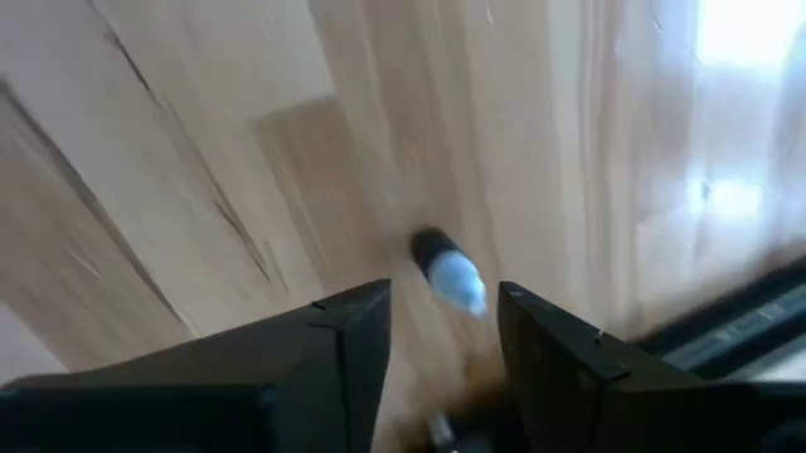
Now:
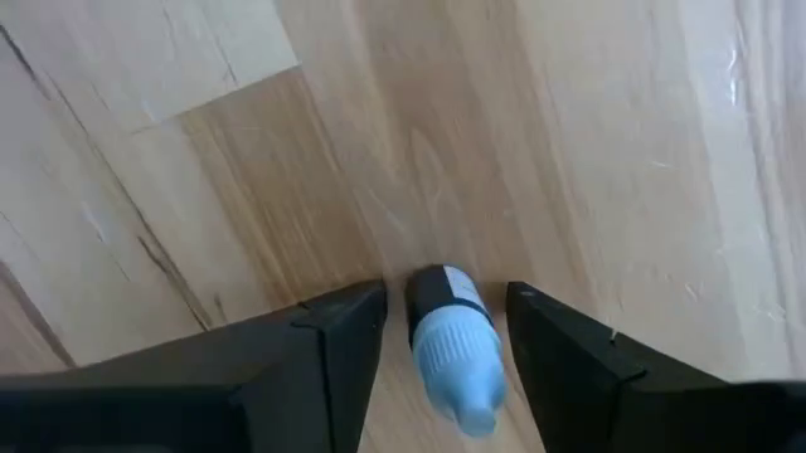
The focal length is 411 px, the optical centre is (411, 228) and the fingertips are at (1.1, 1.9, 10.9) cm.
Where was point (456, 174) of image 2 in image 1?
[427, 168]
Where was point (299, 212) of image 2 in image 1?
[329, 190]
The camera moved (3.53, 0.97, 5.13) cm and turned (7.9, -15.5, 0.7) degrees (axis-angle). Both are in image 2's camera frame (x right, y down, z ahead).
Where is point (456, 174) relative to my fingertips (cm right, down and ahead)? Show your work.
Match in image 1: (427, 168)
Lens distortion: small
Corrected for the turn = (427, 168) rotated by (-7.9, 15.5, -0.7) degrees = (541, 223)
Shift in x = 541 - 456 = 85 px
Pixels from centre = 541 - 411 = 130 px
Depth = (focal length * move right - pixels from centre * move ahead) / shift = (411 * 3.53 - 130 * 5.13) / 85 = (1450.83 - 666.9) / 85 = 783.93 / 85 = 9.2 cm
Right of the camera = (x - centre x) * depth / focal length = (456 - 411) * 9.2 / 411 = 1.0 cm
Down from the camera = (y - centre y) * depth / focal length = (174 - 228) * 9.2 / 411 = -1.2 cm
Offset = (right, down, depth) - fingertips = (1.0, -1.2, 9.2) - (1.1, 1.9, 10.9) = (-0.1, -3.1, -1.7) cm
If I closed now, would that point be between the fingertips? no
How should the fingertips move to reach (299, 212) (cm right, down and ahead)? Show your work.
Match in image 1: (329, 190)
Lens distortion: small
Corrected for the turn = (329, 190) rotated by (-7.9, 15.5, -0.7) degrees = (441, 248)
Shift in x = 441 - 299 = 142 px
Pixels from centre = 441 - 411 = 30 px
Depth = (focal length * move right - pixels from centre * move ahead) / shift = (411 * 3.53 - 30 * 5.13) / 142 = (1450.83 - 153.9) / 142 = 1296.93 / 142 = 9.1 cm
Right of the camera = (x - centre x) * depth / focal length = (299 - 411) * 9.1 / 411 = -2.5 cm
Down from the camera = (y - centre y) * depth / focal length = (212 - 228) * 9.1 / 411 = -0.4 cm
Offset = (right, down, depth) - fingertips = (-2.5, -0.4, 9.1) - (1.1, 1.9, 10.9) = (-3.6, -2.3, -1.8) cm
If I closed now, would that point be between the fingertips? no
